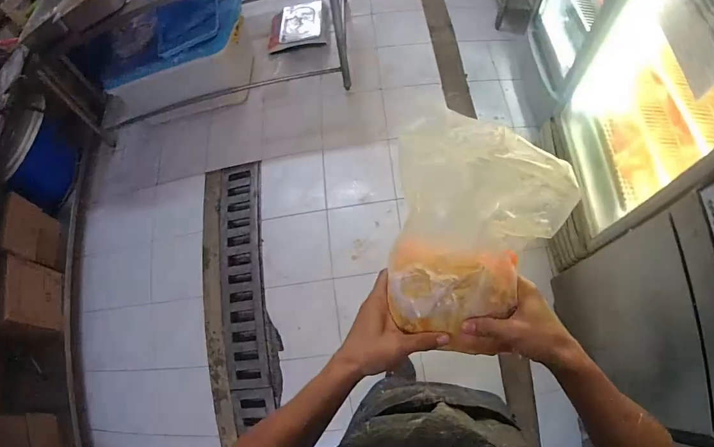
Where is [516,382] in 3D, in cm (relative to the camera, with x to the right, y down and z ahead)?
(55.0, 56.7, 123.2)

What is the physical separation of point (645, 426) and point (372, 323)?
0.335 meters

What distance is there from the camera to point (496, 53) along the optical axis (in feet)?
5.878

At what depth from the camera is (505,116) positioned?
5.469 feet

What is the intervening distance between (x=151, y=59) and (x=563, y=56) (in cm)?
177.3

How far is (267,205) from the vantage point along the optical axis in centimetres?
164.4

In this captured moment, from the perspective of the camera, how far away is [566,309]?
118.3 cm

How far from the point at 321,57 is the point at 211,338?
142.9cm

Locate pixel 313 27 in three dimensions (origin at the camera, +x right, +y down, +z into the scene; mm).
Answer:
(-265, -1001, 1849)

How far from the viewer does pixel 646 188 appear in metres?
0.873

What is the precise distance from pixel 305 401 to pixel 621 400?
34.4 centimetres

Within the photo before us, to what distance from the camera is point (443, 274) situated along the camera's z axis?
0.382m

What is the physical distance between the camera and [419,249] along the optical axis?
0.381m

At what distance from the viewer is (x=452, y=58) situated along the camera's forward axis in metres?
1.840

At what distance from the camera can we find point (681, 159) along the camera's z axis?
0.789 metres

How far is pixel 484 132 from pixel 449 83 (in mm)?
1595

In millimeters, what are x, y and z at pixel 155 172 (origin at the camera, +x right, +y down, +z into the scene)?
(-994, -255, 1724)

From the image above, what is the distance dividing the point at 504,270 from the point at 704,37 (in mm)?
715
